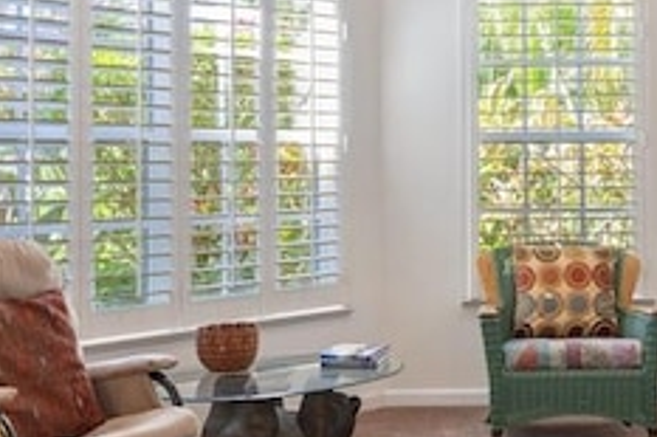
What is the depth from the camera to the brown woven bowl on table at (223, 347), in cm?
390.8
